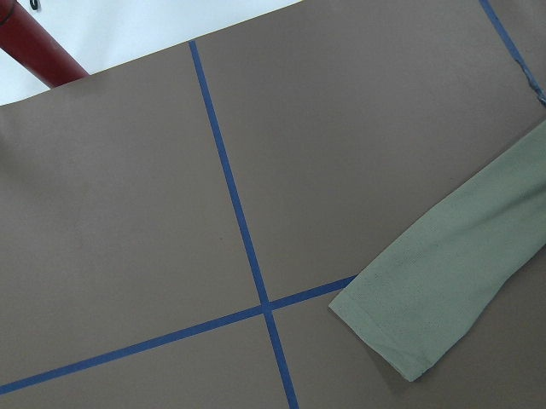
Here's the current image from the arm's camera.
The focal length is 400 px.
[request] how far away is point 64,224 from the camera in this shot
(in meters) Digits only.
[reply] 0.533
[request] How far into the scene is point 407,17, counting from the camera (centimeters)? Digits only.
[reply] 54.9
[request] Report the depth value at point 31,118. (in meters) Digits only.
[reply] 0.589
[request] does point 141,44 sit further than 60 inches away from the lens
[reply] no
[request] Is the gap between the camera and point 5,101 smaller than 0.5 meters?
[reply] no
